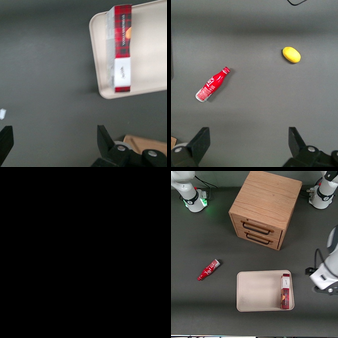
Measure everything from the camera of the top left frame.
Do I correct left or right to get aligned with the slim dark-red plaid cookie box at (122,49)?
Right.
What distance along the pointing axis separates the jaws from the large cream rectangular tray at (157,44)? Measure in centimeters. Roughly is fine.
Approximately 29 cm.
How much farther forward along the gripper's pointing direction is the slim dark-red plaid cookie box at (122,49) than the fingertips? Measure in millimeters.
Approximately 236 mm.
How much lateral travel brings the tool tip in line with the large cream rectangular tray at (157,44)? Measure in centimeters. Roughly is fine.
Right 29 cm.
